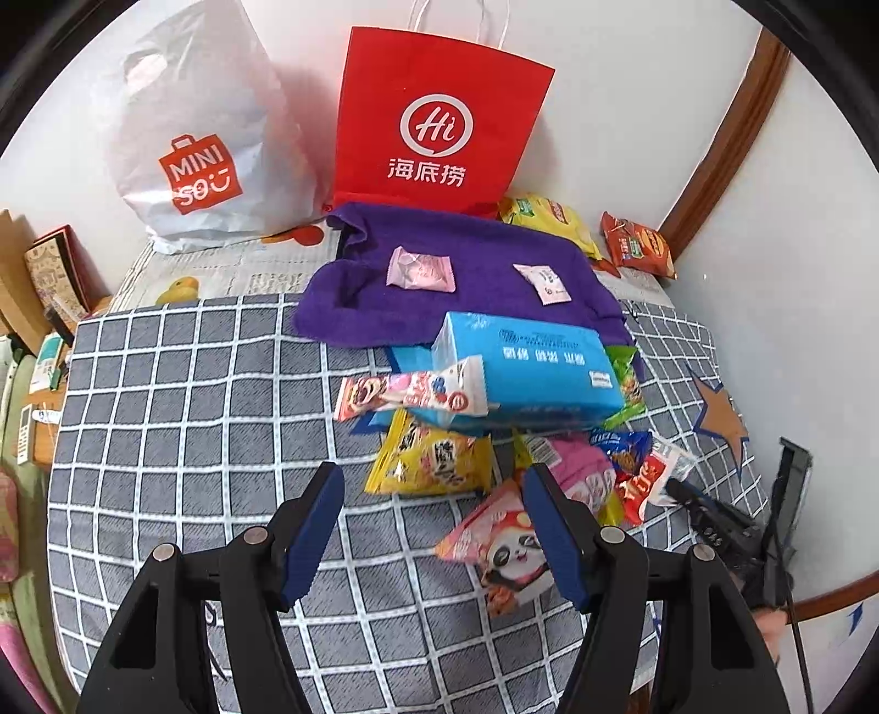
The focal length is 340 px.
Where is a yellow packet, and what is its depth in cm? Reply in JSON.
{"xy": [422, 459], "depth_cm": 21.6}
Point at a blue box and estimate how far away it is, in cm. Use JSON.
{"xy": [550, 375], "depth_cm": 25.2}
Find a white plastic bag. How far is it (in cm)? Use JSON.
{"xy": [206, 157], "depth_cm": 23.6}
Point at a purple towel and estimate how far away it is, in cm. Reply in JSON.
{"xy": [385, 321], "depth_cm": 27.8}
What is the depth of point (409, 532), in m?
0.219
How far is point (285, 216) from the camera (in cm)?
35.5
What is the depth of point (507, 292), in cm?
38.2
